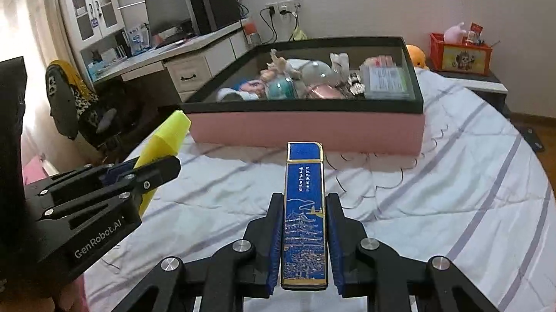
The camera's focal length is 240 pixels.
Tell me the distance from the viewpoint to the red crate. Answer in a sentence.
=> It's about 0.926 m away.
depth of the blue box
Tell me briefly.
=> Looks like 0.091 m.
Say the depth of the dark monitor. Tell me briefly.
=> 1.242 m from the camera.
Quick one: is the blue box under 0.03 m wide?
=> Yes
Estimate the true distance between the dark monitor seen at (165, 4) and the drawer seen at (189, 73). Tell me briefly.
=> Roughly 0.721 m in a straight line.
